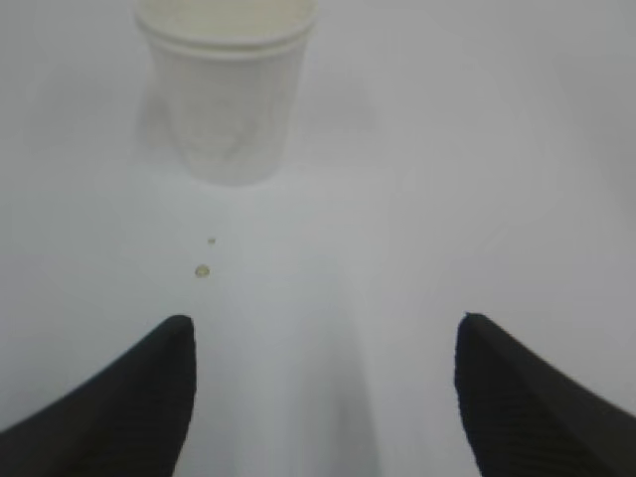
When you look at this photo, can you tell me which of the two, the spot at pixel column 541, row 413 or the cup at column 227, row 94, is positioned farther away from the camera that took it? The cup at column 227, row 94
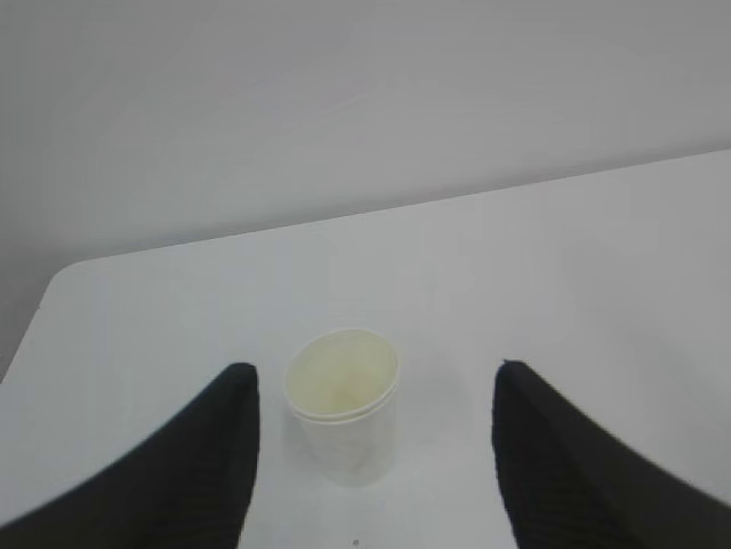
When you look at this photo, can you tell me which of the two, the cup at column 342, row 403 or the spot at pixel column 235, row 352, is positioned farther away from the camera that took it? The spot at pixel column 235, row 352
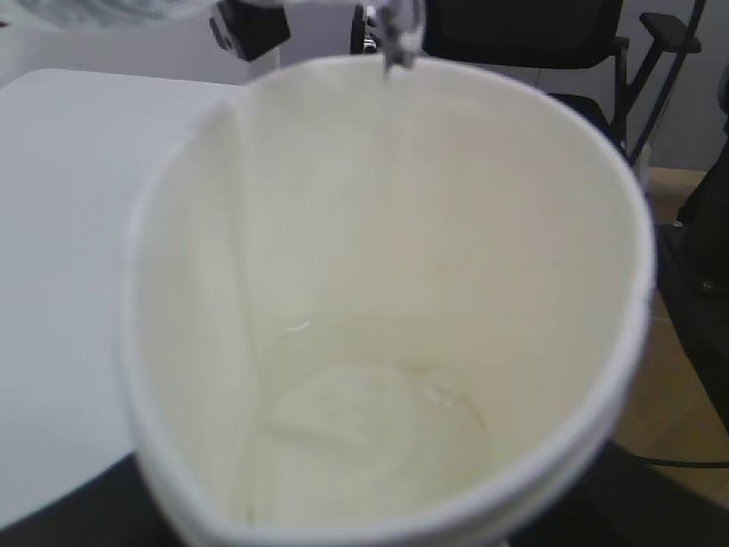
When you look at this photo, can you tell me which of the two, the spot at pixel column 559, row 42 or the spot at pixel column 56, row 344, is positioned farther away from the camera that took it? The spot at pixel column 559, row 42
